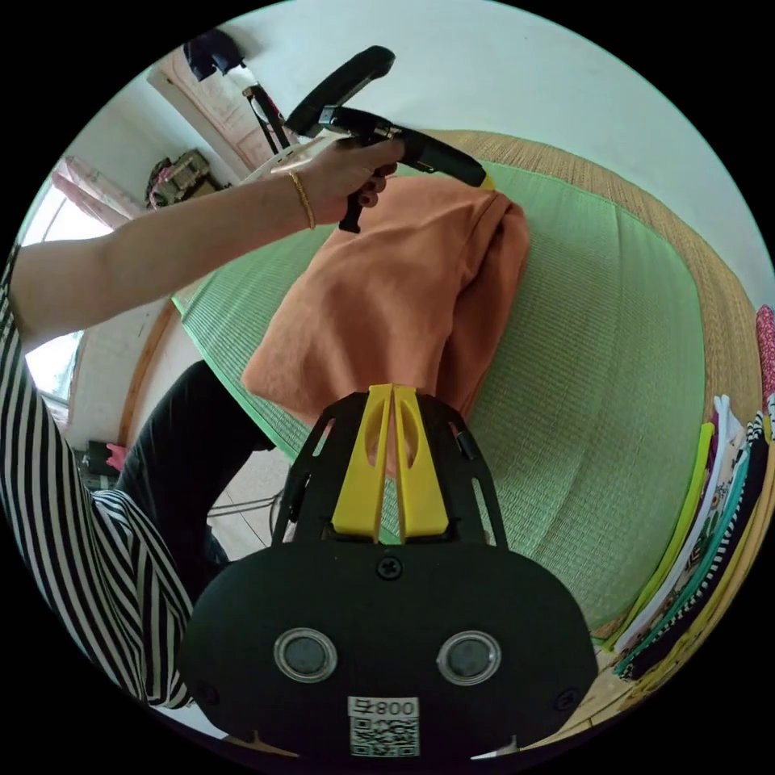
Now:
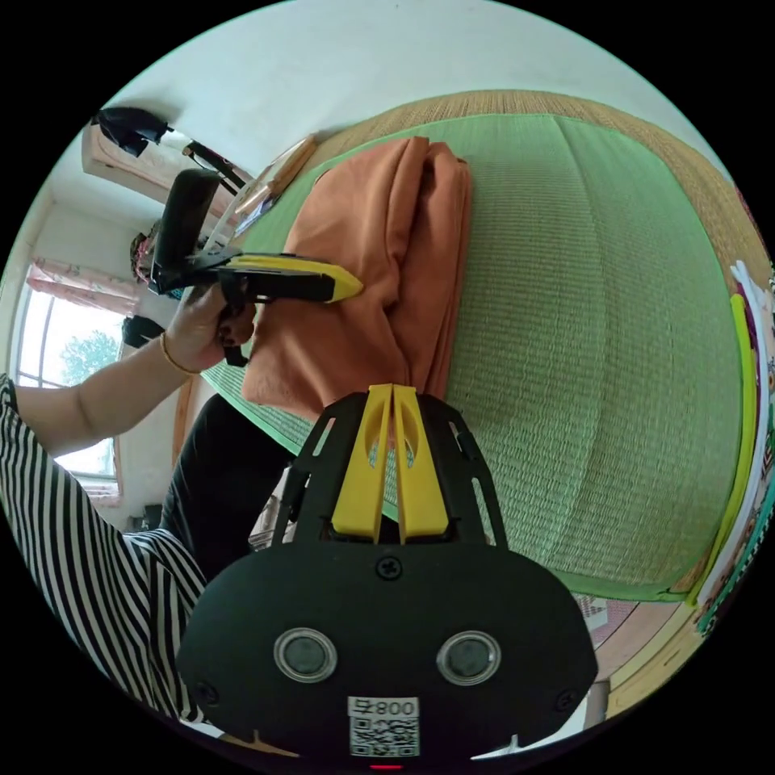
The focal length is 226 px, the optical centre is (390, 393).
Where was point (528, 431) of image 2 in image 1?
[513, 490]
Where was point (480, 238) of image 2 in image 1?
[519, 308]
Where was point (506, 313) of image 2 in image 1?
[522, 388]
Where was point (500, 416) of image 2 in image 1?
[494, 474]
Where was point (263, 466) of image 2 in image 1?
[237, 448]
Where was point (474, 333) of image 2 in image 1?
[491, 397]
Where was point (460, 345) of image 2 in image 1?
[477, 404]
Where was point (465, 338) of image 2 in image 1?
[483, 399]
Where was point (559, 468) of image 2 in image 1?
[528, 523]
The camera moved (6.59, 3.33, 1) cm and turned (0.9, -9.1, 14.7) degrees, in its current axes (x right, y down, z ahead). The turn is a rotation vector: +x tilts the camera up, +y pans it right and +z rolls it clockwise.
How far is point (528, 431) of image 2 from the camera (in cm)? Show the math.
Match in image 1: (513, 490)
Lens distortion: too large to triangulate
Depth ≈ 17.1 cm
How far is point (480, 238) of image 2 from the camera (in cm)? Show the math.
Match in image 1: (519, 308)
Lens distortion: too large to triangulate
Depth ≈ 22.0 cm
